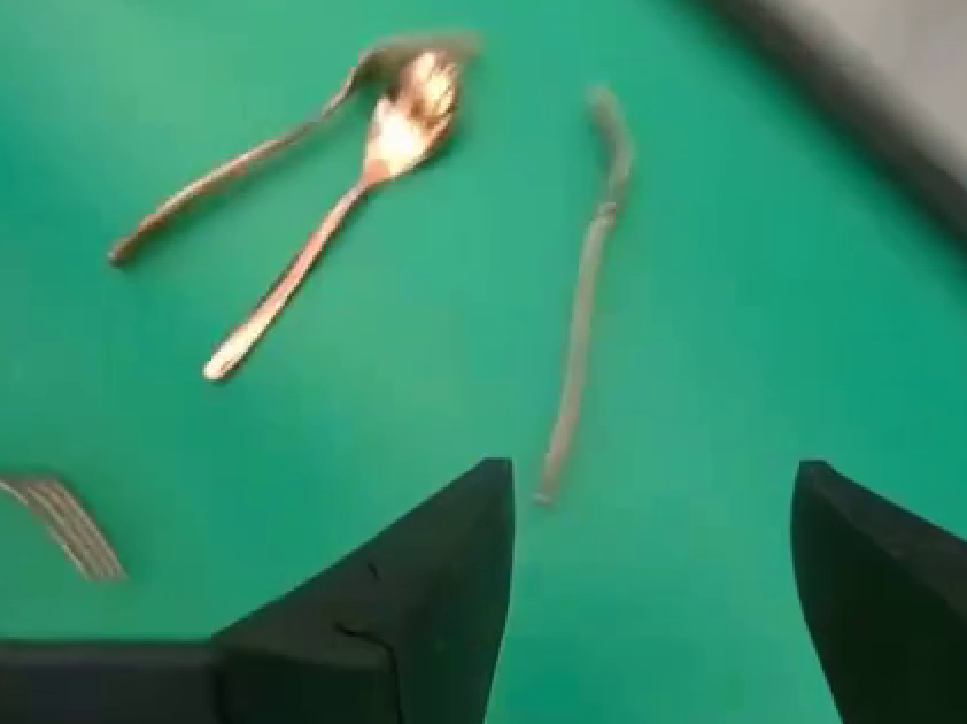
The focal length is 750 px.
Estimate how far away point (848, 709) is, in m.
0.085
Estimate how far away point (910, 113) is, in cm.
32.5
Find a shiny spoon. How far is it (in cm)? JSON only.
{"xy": [412, 120], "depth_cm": 32.2}
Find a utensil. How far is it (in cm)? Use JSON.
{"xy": [35, 490], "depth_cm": 27.7}
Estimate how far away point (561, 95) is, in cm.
33.9
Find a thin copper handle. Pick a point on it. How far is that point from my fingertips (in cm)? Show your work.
Where the fingertips would meet: at (654, 482), depth ≈ 10.9 cm
Thin copper handle: at (249, 332), depth ≈ 29.8 cm
Ahead = object depth - fingertip depth = 29.8 - 10.9 = 18.9 cm
Right of the fingertips ≈ -14.5 cm
Down from the fingertips ≈ -2.8 cm
Total distance = sqrt(ahead^2 + right^2 + down^2) = sqrt(18.9^2 + (-14.5)^2 + (-2.8)^2) = 24.0 cm
